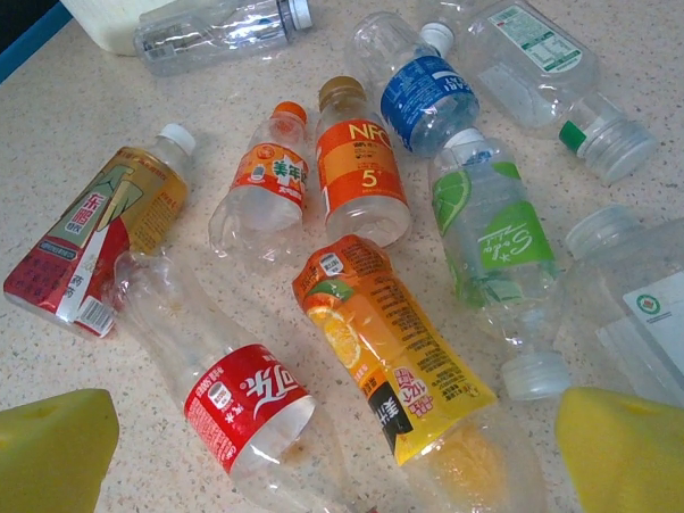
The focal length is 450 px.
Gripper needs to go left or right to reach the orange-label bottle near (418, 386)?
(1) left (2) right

2

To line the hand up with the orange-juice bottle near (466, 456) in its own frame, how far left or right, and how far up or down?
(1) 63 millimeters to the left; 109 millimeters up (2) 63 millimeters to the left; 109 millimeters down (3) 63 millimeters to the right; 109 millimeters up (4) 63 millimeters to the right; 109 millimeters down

4

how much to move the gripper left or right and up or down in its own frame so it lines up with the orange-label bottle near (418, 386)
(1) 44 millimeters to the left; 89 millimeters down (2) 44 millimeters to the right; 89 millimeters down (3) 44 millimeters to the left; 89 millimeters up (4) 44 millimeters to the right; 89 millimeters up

2

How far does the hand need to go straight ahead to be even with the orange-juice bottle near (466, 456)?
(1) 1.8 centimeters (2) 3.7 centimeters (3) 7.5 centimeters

3

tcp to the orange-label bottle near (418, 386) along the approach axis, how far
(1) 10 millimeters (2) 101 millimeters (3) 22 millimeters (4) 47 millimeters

2

